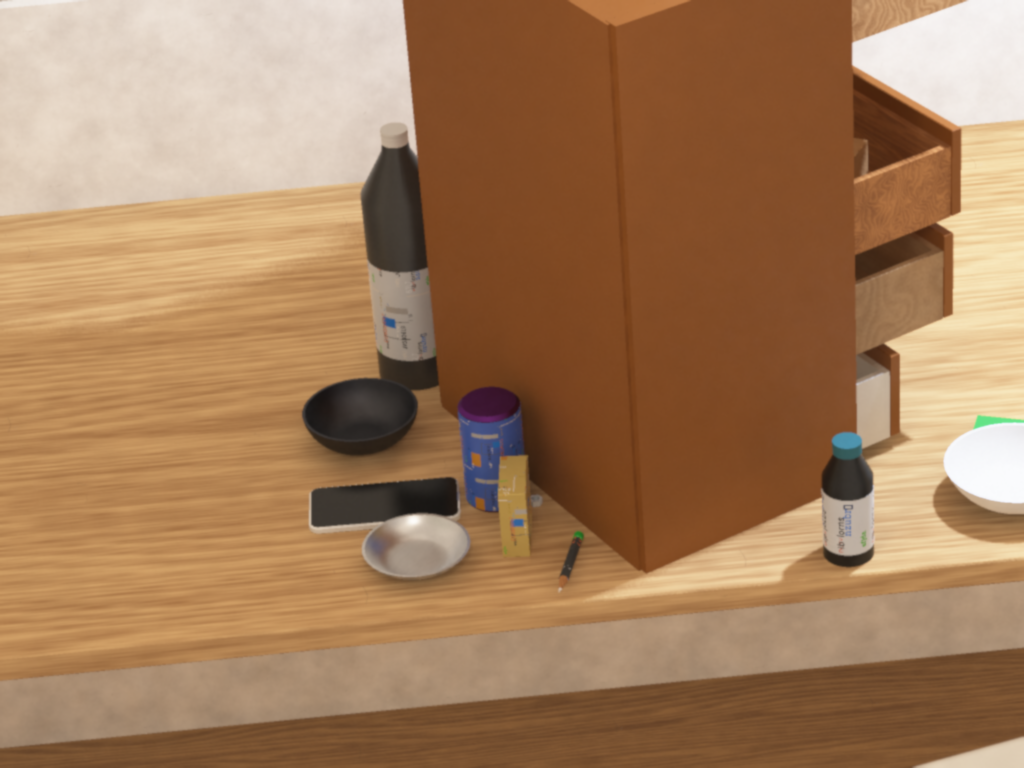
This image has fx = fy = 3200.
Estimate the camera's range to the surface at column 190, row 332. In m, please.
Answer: about 3.75 m
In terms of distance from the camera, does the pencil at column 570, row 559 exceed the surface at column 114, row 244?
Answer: no
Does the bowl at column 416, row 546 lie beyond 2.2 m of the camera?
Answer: yes
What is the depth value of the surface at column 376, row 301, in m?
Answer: about 3.57 m
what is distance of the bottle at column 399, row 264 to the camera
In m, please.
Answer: about 3.52 m
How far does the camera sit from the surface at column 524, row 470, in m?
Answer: about 3.32 m
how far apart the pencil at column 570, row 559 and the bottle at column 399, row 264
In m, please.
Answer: about 0.43 m
